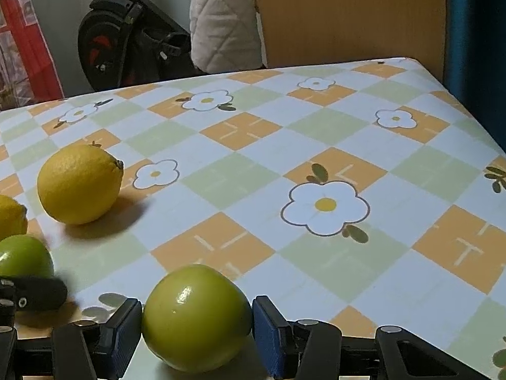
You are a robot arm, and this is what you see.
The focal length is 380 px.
how wide the yellow-green apple is? The real width of the yellow-green apple is roughly 4.0 centimeters.
